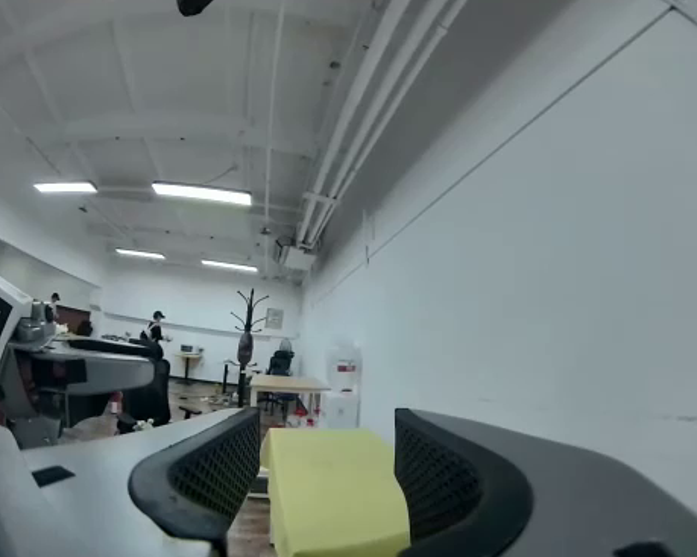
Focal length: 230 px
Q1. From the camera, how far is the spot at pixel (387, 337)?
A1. Approximately 5.4 ft.

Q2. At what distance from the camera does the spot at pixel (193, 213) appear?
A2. Approximately 11.8 ft.

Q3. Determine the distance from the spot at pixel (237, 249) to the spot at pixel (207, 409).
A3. Approximately 10.9 ft.

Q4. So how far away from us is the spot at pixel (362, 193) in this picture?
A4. Approximately 8.8 ft.

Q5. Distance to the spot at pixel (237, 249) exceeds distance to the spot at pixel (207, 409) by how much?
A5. Approximately 5.5 ft.

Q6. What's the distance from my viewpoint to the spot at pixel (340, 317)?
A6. Approximately 9.1 ft.

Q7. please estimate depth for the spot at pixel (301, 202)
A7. Approximately 11.7 ft.

